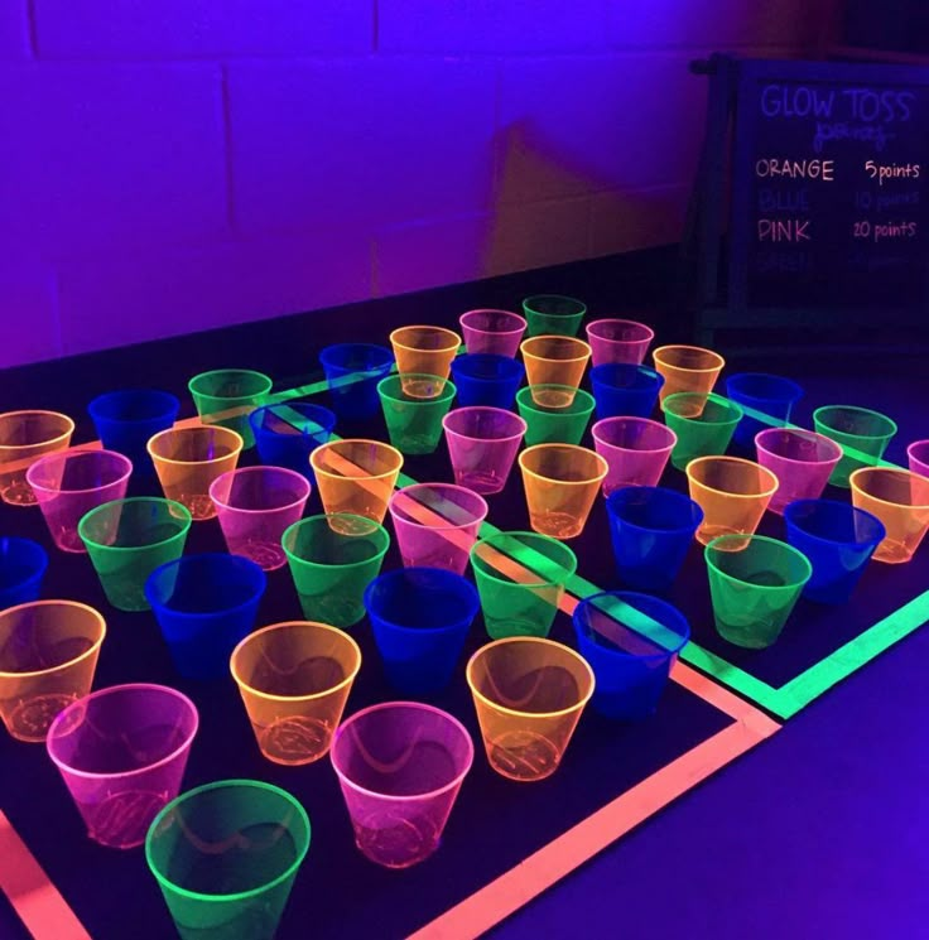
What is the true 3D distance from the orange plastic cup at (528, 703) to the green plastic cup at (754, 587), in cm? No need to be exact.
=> ~20 cm.
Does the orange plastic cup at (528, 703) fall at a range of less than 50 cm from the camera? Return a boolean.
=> False
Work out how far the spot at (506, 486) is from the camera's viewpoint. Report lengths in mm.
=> ~1417 mm.
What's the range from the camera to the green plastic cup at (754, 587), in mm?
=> ~1156 mm.
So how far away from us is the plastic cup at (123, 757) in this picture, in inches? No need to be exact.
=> ~41 in.
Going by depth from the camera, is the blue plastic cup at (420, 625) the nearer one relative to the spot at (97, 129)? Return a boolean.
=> True
